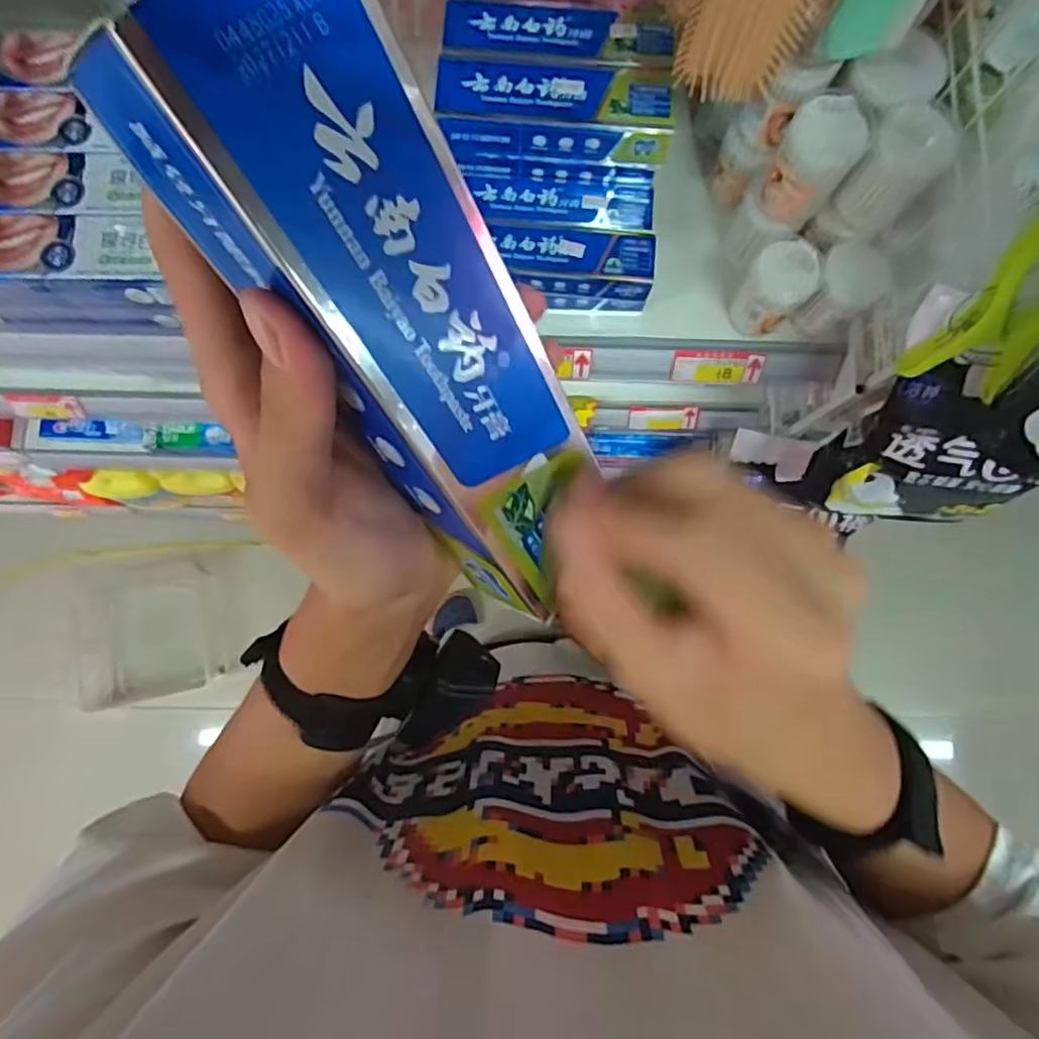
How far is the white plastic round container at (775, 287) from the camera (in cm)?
54.8
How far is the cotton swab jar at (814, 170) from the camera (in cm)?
48.6
